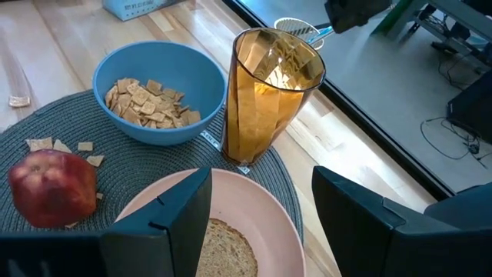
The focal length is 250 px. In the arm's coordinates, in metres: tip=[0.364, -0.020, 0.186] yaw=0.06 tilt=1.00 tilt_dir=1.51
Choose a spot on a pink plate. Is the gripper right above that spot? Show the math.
Pink plate: pixel (247, 207)
Spot straight below the gripper: (222, 262)
Gap right in the picture ≈ 0.026 m
Gap up in the picture ≈ 0.061 m
Picture right, in the arm's axes = (cos(yaw), sin(yaw)) = (cos(0.06), sin(0.06)) = (0.998, 0.060)
Picture up, in the arm's axes = (-sin(yaw), cos(yaw)) = (-0.060, 0.998)
Move = gap right × picture right + gap up × picture up = 0.026 × (0.998, 0.060) + 0.061 × (-0.060, 0.998) = (0.022, 0.062) m
Target = tip + move = (0.364, -0.020) + (0.022, 0.062) = (0.386, 0.042) m
Distance to move = √(0.022² + 0.062²) = 0.066 m
Lined up (within 0.02 m)? 0.066 ≥ 0.02, so no
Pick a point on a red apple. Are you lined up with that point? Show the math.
Red apple: pixel (51, 179)
Spot straight below the gripper: (222, 262)
Gap right in the picture ≈ -0.150 m
Gap up in the picture ≈ 0.042 m
Picture right, in the arm's axes = (cos(yaw), sin(yaw)) = (cos(0.06), sin(0.06)) = (0.998, 0.060)
Picture up, in the arm's axes = (-sin(yaw), cos(yaw)) = (-0.060, 0.998)
Move = gap right × picture right + gap up × picture up = -0.150 × (0.998, 0.060) + 0.042 × (-0.060, 0.998) = (-0.152, 0.033) m
Target = tip + move = (0.364, -0.020) + (-0.152, 0.033) = (0.212, 0.013) m
Distance to move = √((-0.152)² + 0.033²) = 0.156 m
Lined up (within 0.02 m)? 0.156 ≥ 0.02, so no
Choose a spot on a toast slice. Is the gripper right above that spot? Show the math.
Toast slice: pixel (227, 260)
Spot straight below the gripper: (222, 262)
Gap right in the picture ≈ 0.005 m
Gap up in the picture ≈ 0.002 m
Picture right, in the arm's axes = (cos(yaw), sin(yaw)) = (cos(0.06), sin(0.06)) = (0.998, 0.060)
Picture up, in the arm's axes = (-sin(yaw), cos(yaw)) = (-0.060, 0.998)
Move = gap right × picture right + gap up × picture up = 0.005 × (0.998, 0.060) + 0.002 × (-0.060, 0.998) = (0.005, 0.002) m
Target = tip + move = (0.364, -0.020) + (0.005, 0.002) = (0.369, -0.018) m
Distance to move = √(0.005² + 0.002²) = 0.005 m
Lined up (within 0.02 m)? 0.005 < 0.02, so yes
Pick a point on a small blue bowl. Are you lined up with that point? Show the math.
Small blue bowl: pixel (164, 61)
Spot straight below the gripper: (222, 262)
Gap right in the picture ≈ -0.100 m
Gap up in the picture ≈ 0.242 m
Picture right, in the arm's axes = (cos(yaw), sin(yaw)) = (cos(0.06), sin(0.06)) = (0.998, 0.060)
Picture up, in the arm's axes = (-sin(yaw), cos(yaw)) = (-0.060, 0.998)
Move = gap right × picture right + gap up × picture up = -0.100 × (0.998, 0.060) + 0.242 × (-0.060, 0.998) = (-0.114, 0.236) m
Target = tip + move = (0.364, -0.020) + (-0.114, 0.236) = (0.250, 0.216) m
Distance to move = √((-0.114)² + 0.236²) = 0.262 m
Lined up (within 0.02 m)? 0.262 ≥ 0.02, so no
